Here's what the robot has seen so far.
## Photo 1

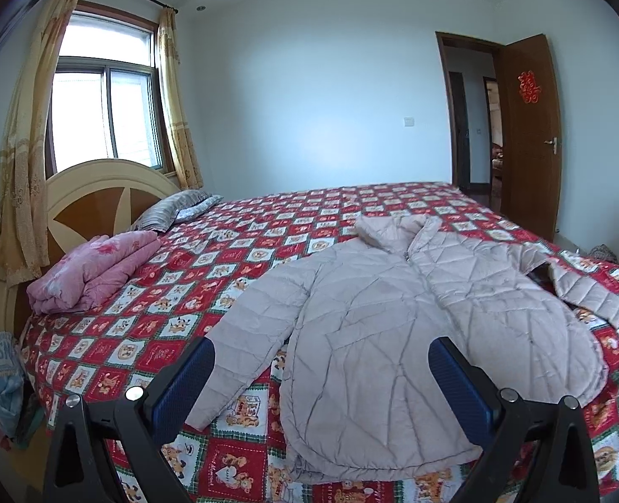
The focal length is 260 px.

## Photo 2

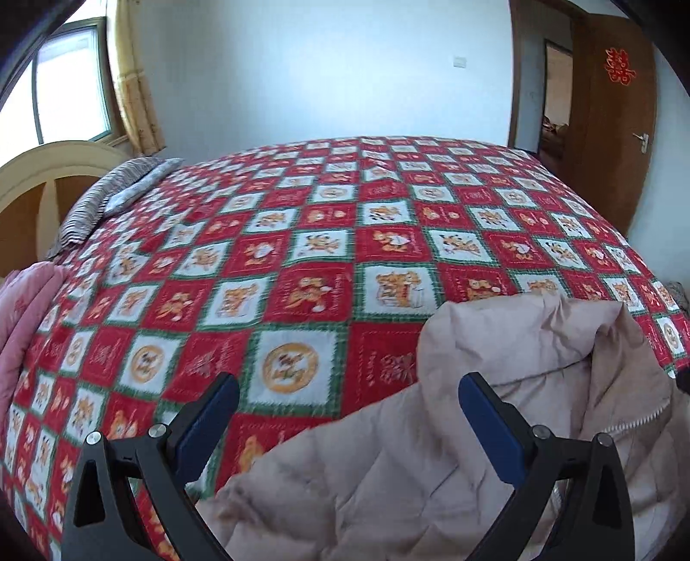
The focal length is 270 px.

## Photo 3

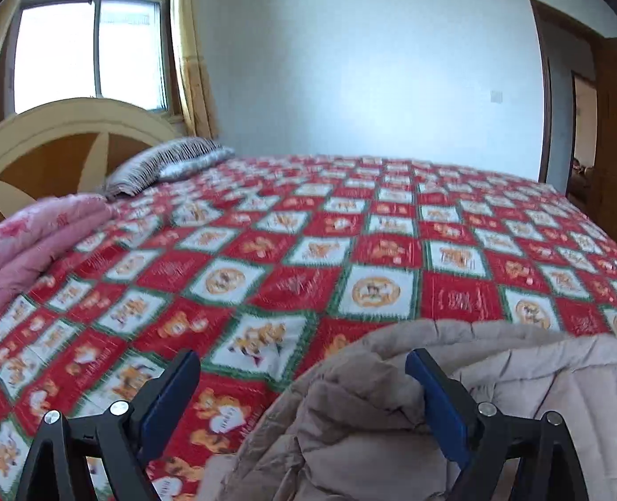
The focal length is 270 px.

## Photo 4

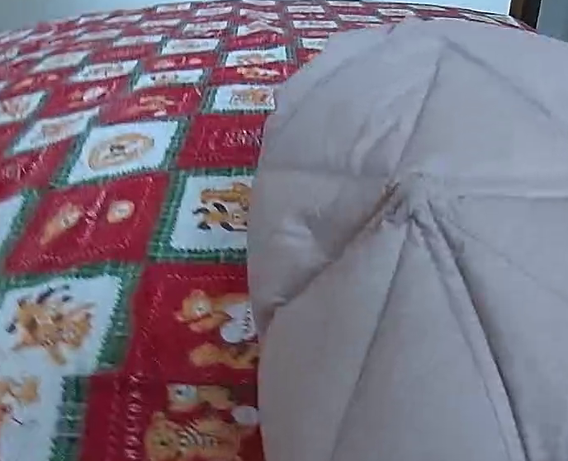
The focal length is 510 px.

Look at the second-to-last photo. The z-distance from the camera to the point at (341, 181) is 2 ft.
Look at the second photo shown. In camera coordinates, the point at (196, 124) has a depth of 5 ft.
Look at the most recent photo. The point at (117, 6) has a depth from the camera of 6 ft.
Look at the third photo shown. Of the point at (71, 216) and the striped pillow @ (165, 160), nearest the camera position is the point at (71, 216).
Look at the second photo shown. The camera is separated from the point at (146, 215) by 2 ft.
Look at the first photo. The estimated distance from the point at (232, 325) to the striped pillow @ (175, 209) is 4 ft.
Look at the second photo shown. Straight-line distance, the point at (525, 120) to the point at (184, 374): 14 ft.
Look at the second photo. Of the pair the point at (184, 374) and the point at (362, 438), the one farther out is the point at (184, 374).
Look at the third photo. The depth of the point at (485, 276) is 1 ft.
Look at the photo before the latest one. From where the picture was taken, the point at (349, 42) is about 5 ft away.
